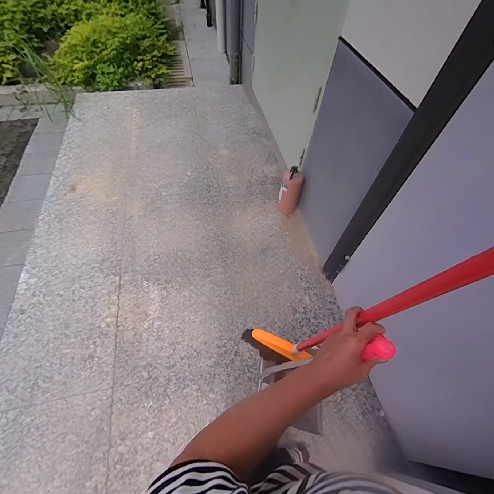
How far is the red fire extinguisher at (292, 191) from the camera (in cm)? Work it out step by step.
Opposite edges: (296, 166), (284, 215)
True size ≈ 34.4 cm
Size in pixels = √((296 − 284)² + (215 − 166)²) = 50 px
Focal length ≈ 260 px
Distance from the camera = focal length × true size ÷ size in pixels = 260 × 34.4 ÷ 50 = 178.9 cm
